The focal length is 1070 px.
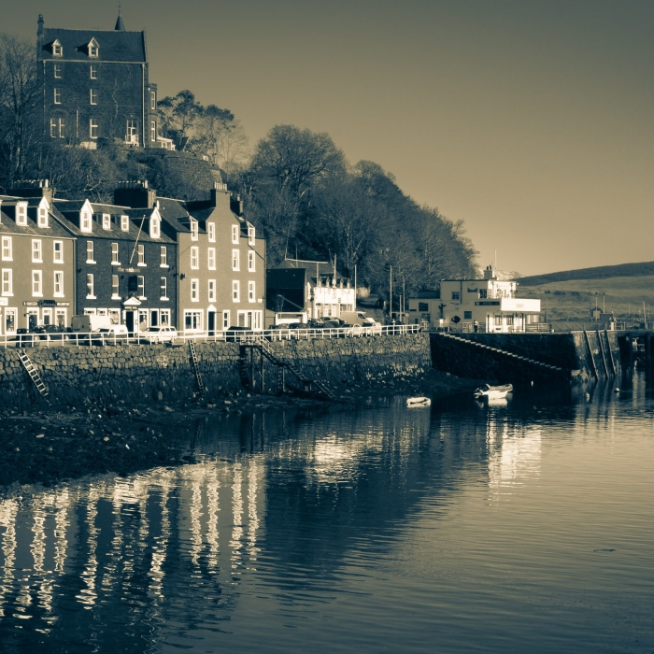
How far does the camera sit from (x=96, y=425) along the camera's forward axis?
4559cm

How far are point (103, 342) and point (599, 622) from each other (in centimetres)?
3919

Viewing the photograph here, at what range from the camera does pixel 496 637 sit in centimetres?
2214

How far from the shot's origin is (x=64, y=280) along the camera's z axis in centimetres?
7462

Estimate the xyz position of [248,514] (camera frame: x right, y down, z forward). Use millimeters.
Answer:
(-2429, 5764, 32969)

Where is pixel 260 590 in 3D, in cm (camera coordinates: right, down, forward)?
(-157, 618, 2519)

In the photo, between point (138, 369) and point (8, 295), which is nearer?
point (138, 369)

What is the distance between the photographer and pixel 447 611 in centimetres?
2377

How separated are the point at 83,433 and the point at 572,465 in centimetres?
1980

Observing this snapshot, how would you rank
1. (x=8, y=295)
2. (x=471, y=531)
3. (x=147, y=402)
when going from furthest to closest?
(x=8, y=295)
(x=147, y=402)
(x=471, y=531)

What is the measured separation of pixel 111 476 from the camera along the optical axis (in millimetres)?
37594

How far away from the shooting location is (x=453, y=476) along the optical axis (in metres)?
40.6

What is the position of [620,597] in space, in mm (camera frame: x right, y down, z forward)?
(6826, 6283, 24891)

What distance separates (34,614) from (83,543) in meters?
5.74

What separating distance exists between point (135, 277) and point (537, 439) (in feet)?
124

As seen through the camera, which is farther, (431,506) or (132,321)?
(132,321)

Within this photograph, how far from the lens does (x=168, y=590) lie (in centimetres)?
2498

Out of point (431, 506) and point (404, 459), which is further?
point (404, 459)

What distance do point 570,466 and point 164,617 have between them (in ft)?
79.5

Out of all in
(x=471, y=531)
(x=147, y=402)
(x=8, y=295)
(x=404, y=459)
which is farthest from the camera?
(x=8, y=295)

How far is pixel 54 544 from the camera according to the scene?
28.5m

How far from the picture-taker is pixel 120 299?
260ft

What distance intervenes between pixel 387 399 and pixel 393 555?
140 feet
